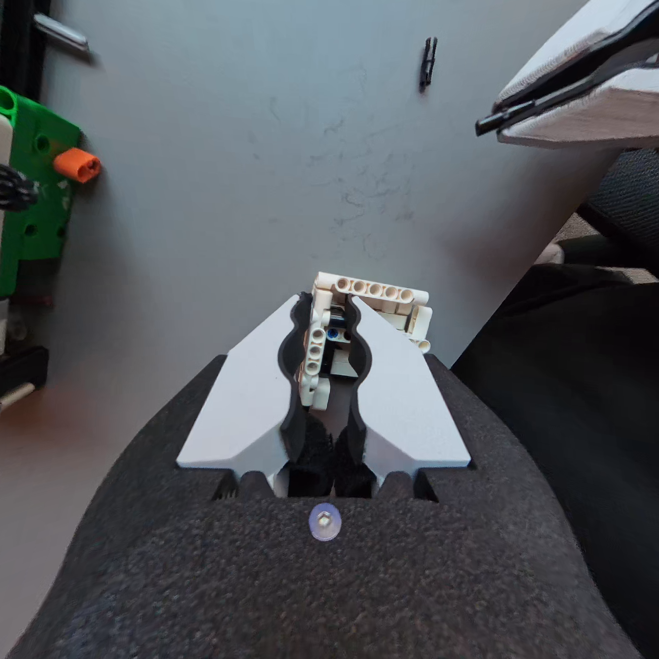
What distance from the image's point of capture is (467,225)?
0.154 m

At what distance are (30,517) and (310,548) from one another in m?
0.233

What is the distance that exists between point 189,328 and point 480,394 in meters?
0.224

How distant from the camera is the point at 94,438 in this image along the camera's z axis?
0.161m

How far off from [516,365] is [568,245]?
289 mm

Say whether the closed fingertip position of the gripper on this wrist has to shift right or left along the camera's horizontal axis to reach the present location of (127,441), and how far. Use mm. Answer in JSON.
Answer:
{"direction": "left", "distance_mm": 120}

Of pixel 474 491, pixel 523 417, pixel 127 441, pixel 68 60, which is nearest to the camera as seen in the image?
pixel 474 491

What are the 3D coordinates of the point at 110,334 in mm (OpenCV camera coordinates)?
(-114, 3, 145)

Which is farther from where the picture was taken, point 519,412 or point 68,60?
point 519,412

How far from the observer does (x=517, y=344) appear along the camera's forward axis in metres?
0.246

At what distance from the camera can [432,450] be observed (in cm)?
6.6

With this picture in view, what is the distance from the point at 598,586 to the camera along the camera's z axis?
156 mm

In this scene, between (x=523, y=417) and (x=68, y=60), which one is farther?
(x=523, y=417)

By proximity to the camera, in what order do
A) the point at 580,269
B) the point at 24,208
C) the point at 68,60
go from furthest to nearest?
the point at 580,269, the point at 68,60, the point at 24,208

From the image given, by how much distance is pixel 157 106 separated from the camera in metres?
0.119

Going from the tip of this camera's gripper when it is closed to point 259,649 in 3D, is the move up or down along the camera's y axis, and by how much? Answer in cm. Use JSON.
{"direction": "down", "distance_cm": 5.7}

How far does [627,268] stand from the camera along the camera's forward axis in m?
0.343

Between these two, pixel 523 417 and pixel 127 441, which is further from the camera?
pixel 523 417

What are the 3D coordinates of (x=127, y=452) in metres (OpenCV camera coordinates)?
(-0.048, 0.029, 0.065)

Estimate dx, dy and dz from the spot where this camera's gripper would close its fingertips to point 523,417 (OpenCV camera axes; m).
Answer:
(0.146, 0.080, 0.055)

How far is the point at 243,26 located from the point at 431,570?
0.186 m

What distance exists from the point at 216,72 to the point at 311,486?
0.572ft

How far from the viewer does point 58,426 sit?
0.155 metres

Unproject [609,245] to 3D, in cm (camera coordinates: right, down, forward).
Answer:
(34.1, -10.2, 33.7)

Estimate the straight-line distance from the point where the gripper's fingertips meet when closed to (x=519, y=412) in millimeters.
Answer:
175

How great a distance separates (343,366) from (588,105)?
0.128 metres

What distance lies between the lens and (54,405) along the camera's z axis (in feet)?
0.497
